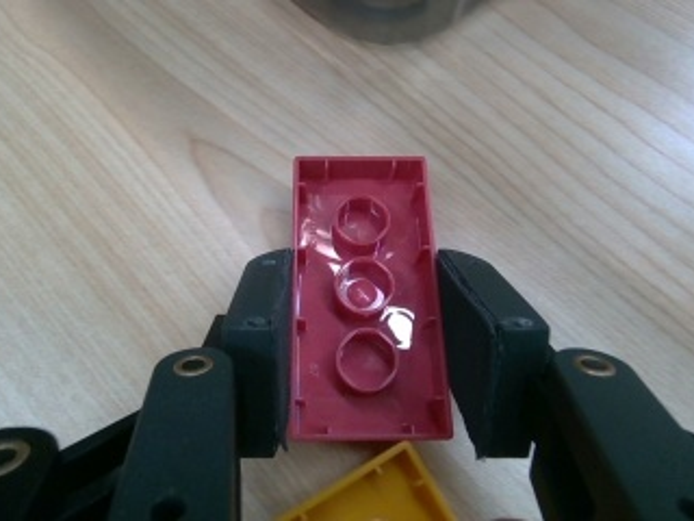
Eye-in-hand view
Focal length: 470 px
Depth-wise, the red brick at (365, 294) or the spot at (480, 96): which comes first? Between the red brick at (365, 294) and the spot at (480, 96), the one that comes first in depth is the red brick at (365, 294).
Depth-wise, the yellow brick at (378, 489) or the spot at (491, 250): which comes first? Between the yellow brick at (378, 489) and the spot at (491, 250), the one that comes first in depth is the yellow brick at (378, 489).
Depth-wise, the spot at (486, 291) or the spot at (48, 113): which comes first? Between the spot at (486, 291) and the spot at (48, 113), the one that comes first in depth is the spot at (486, 291).
